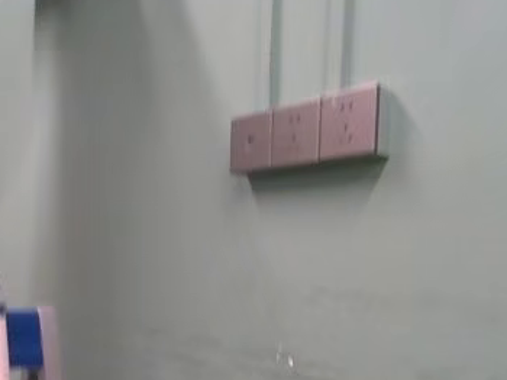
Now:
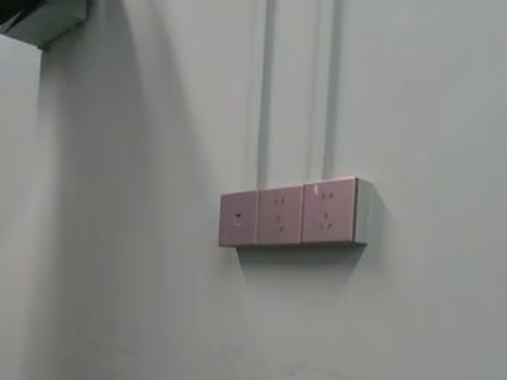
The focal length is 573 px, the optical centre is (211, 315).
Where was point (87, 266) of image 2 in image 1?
[91, 211]
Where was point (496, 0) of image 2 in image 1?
out of view
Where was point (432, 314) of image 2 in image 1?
[461, 223]
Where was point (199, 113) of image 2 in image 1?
[205, 38]
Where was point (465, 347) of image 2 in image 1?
[498, 255]
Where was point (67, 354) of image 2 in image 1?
[72, 304]
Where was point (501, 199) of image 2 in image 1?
out of view
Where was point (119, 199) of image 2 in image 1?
[122, 138]
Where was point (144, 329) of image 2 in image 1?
[152, 271]
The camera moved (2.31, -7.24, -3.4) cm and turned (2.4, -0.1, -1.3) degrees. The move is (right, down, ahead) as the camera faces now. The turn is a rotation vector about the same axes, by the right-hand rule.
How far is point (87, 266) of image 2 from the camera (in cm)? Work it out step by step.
In image 1: (91, 211)
Lens distortion: small
Without the rotation = (91, 211) rotated by (-2.4, 0.1, 1.3) degrees = (95, 233)
Disparity in y = 233 - 266 = -33 px
Pixels from centre = 233 - 315 = -82 px
Depth = (focal length * move down - pixels from centre * move ahead) / disparity = (573 * (-7.24) - (-82) * (-3.4)) / (-33) = (-4148.52 - 278.8) / (-33) = -4427.32 / (-33) = 134.2 cm
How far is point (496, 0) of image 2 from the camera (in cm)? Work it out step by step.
In image 1: out of view, so can't triangulate
Depth: about 65.6 cm
